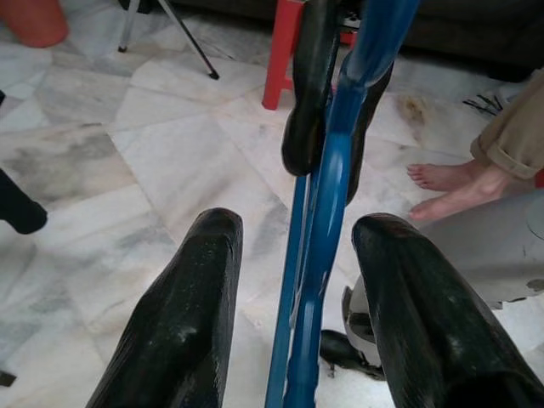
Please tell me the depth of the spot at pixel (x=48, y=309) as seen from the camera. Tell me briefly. Roughly 830 mm.
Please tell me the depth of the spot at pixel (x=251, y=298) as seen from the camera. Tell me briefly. Roughly 857 mm.
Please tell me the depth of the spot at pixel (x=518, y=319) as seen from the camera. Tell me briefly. Roughly 902 mm.
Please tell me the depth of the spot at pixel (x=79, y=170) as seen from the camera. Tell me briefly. Roughly 1034 mm.
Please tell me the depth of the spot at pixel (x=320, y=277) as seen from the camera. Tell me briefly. Roughly 107 mm.
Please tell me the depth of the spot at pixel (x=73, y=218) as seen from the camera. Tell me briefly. Roughly 954 mm.
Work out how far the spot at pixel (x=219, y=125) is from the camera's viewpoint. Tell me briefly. It's about 1150 mm away.
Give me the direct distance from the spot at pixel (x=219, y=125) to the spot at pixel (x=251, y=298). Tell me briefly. I get 593 mm.
